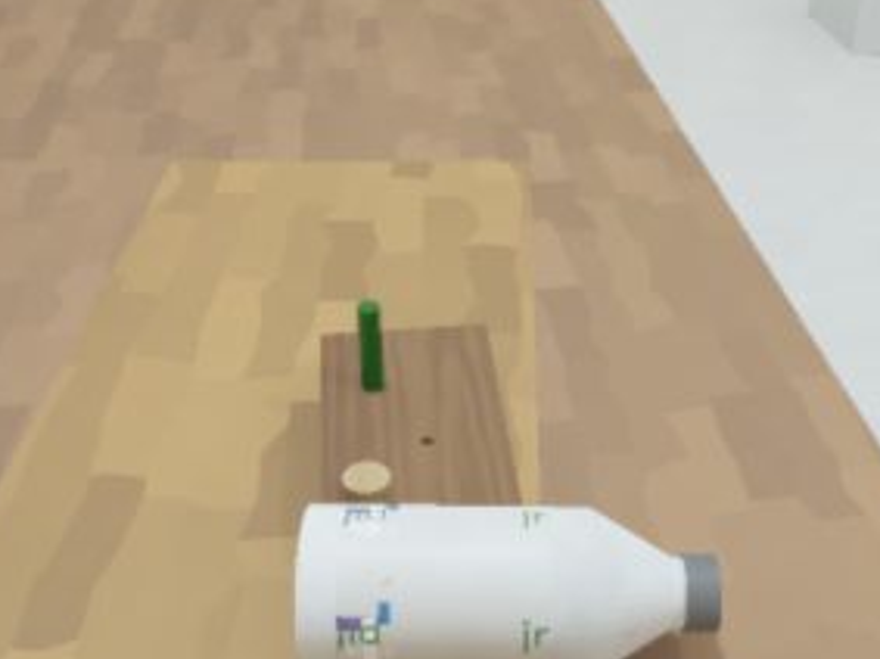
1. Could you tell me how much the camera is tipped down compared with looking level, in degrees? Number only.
33
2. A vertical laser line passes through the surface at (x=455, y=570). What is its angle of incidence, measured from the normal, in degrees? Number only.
32
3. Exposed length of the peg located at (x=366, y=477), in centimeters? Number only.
1
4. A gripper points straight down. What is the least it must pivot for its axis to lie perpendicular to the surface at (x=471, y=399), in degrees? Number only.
0
